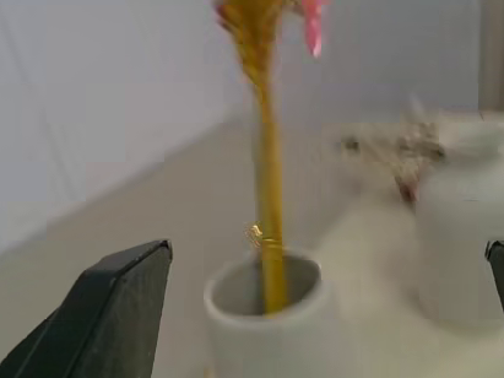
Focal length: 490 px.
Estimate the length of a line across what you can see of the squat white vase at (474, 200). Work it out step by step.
Physical size ≈ 14.4 cm
Opposite edges: (445, 321), (493, 126)
Apparent size = sqrt((493 - 445)^2 + (321 - 126)^2) = 201 px
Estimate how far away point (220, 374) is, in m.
0.22
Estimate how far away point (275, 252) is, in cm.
22.9
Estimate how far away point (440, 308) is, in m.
0.36
